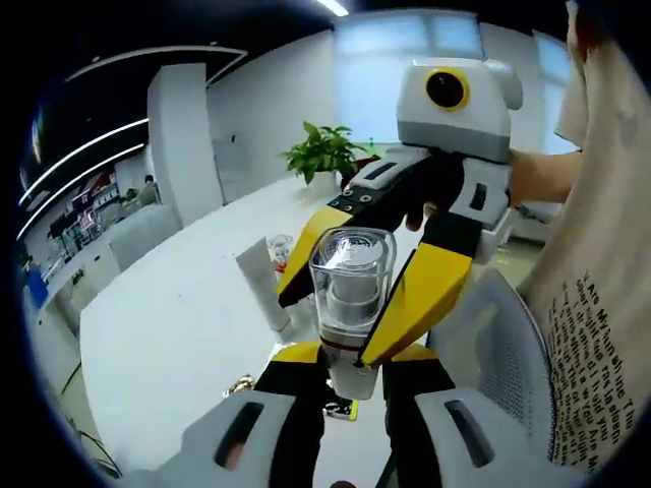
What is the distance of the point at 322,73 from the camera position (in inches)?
71.90

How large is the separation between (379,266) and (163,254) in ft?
3.249

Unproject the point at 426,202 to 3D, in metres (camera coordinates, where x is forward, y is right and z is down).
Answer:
(0.141, 0.056, -0.033)

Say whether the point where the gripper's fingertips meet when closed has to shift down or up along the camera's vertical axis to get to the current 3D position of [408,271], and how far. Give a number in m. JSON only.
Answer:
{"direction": "up", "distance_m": 0.043}

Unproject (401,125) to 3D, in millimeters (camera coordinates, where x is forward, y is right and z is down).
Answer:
(127, 37, -85)

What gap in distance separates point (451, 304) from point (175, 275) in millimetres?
762

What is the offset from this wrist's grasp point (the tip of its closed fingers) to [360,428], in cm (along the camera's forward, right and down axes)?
(8.8, 2.1, 18.7)

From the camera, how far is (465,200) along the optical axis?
3.49 inches

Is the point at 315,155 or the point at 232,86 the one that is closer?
the point at 315,155

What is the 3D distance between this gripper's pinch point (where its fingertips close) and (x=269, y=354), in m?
0.273

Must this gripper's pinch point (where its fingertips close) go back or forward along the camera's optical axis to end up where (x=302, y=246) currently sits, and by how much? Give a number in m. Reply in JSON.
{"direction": "back", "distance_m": 0.033}

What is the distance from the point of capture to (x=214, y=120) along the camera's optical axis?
8.242ft

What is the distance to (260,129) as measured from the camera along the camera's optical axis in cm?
239.1

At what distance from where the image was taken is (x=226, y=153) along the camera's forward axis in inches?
107.17

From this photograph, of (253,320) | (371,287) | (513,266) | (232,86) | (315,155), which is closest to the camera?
(371,287)

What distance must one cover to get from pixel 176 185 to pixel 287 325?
2661 mm

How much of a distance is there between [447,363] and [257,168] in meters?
3.106

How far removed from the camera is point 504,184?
9.1cm

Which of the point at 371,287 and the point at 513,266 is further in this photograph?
the point at 513,266

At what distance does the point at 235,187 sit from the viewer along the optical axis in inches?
118.03

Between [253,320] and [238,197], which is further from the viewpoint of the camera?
[238,197]

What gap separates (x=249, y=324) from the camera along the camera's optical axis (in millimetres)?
383

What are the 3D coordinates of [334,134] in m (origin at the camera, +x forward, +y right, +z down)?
(0.964, -0.063, -0.573)

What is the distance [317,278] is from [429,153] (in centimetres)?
11.3

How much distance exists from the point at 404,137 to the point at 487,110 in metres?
0.064

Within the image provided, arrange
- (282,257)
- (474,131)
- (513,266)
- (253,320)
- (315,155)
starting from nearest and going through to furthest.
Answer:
(474,131) < (282,257) < (253,320) < (315,155) < (513,266)

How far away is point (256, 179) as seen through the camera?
9.187 ft
